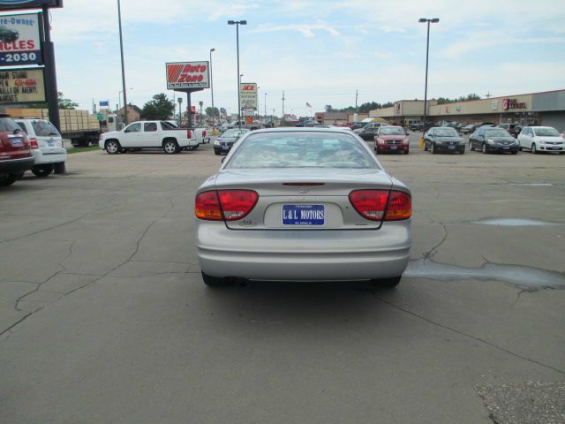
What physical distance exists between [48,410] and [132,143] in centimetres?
2665

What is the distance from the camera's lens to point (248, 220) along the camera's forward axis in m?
3.88

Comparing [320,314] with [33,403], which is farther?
[320,314]

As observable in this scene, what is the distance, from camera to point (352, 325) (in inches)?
158

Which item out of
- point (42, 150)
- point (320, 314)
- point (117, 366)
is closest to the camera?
point (117, 366)

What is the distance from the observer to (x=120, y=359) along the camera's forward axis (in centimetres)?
343

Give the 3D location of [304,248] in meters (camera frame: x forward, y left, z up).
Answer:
(3.72, -0.17, -0.28)

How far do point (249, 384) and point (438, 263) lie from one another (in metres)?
3.35

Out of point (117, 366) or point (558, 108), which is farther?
point (558, 108)

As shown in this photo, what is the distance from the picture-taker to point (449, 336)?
381 cm

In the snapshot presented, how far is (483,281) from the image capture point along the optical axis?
510cm

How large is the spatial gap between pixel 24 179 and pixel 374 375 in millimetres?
14155

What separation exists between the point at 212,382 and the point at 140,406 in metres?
0.47

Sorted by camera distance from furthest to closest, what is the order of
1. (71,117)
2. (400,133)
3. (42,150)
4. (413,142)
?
(413,142) > (71,117) > (400,133) > (42,150)

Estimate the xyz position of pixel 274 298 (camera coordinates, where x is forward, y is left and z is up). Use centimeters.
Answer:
(462, 7, -82)

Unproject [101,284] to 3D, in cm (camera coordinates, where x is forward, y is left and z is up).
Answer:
(501, 188, -75)

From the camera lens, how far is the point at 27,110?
1357 inches

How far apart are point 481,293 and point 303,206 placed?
2.17 meters

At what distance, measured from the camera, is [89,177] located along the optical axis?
1491 cm

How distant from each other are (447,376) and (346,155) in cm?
242

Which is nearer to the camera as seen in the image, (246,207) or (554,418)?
(554,418)

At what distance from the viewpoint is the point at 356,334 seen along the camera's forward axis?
385cm

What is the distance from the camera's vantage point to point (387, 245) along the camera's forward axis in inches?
151
